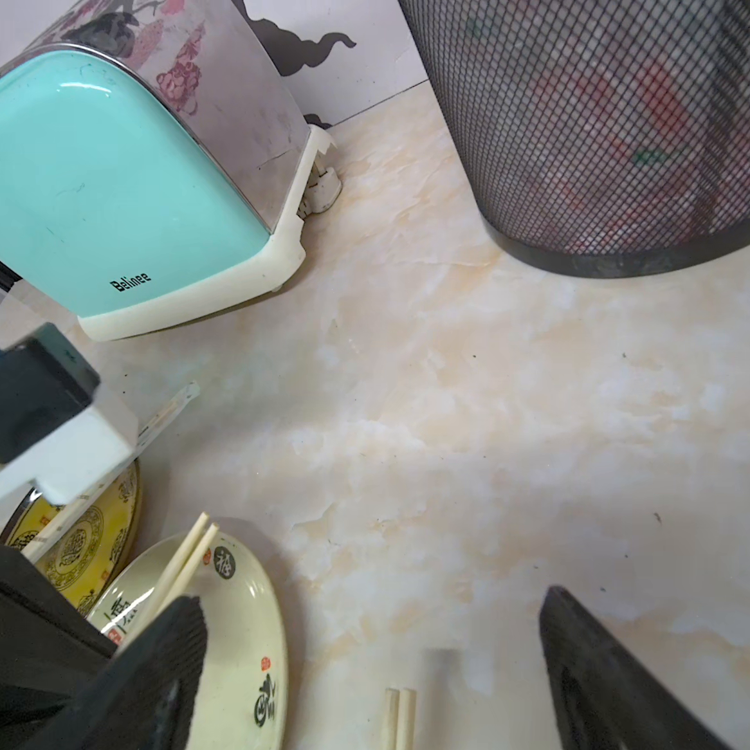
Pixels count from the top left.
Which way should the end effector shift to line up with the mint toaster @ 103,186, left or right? To bring the tool in line with the mint toaster @ 103,186, nudge it left.
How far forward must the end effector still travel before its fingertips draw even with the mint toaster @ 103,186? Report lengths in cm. The forward offset of the mint toaster @ 103,186 from the gripper's fingertips along the tool axis is 24.7 cm.
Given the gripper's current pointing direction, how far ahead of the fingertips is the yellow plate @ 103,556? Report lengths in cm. Projected onto the approach axis, the distance from the fingertips to the yellow plate @ 103,556 comes to 14.6 cm.
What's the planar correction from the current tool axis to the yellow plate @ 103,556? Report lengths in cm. In the gripper's own frame, pointing the fingers straight at the yellow plate @ 103,556 calls for a shift of 18.3 cm left and 14.8 cm down.
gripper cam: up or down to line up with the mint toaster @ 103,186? In the gripper's camera frame, the direction toward the mint toaster @ 103,186 is up.
